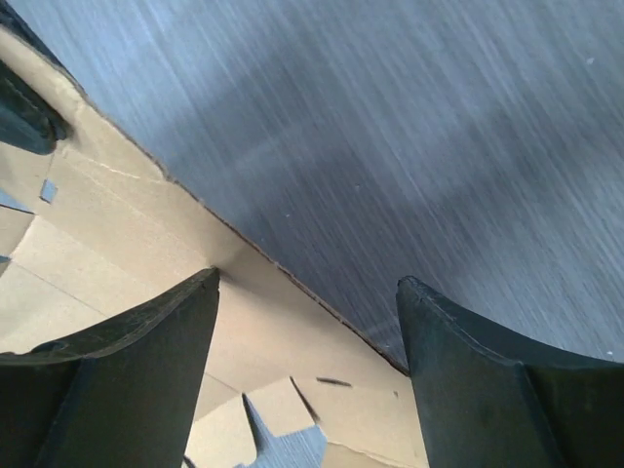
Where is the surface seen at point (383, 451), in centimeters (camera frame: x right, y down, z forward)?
(4.6, 14.3, 24.7)

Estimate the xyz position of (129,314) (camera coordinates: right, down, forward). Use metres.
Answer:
(-0.047, 0.021, 0.096)

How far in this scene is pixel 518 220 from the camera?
20.9 centimetres

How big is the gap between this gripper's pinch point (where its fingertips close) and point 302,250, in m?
0.105

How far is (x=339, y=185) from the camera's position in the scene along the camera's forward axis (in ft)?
0.787

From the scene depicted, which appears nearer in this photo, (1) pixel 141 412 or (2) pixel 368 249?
(1) pixel 141 412

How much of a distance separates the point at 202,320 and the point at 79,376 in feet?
0.221

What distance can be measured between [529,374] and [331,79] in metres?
0.210

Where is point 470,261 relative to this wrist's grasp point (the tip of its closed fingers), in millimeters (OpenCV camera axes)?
(94, -2, 71)

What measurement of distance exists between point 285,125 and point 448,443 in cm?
20.2

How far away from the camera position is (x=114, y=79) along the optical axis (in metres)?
0.286

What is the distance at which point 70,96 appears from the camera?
8.7 cm

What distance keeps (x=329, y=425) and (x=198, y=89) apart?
0.819 ft

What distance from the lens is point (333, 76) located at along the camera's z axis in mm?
232

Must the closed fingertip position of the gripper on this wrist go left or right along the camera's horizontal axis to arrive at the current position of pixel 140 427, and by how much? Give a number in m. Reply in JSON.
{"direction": "left", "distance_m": 0.035}

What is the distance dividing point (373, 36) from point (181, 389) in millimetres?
209

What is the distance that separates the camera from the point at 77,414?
0.062m

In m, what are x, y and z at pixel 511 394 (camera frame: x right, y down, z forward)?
(0.034, 0.027, 0.065)

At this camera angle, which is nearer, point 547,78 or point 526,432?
point 526,432

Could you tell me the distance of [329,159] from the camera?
0.240m

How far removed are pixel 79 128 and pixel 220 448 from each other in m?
0.282

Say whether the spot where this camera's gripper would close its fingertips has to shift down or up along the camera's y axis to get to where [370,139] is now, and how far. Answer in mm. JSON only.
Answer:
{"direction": "up", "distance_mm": 74}

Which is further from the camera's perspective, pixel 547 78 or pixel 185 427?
pixel 547 78

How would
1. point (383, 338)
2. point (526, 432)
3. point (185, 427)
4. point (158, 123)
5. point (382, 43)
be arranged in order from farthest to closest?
point (158, 123) → point (383, 338) → point (382, 43) → point (185, 427) → point (526, 432)

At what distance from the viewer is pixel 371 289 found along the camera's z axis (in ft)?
0.794

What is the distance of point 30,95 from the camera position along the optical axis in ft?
0.282

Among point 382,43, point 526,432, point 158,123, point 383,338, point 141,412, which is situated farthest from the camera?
point 158,123
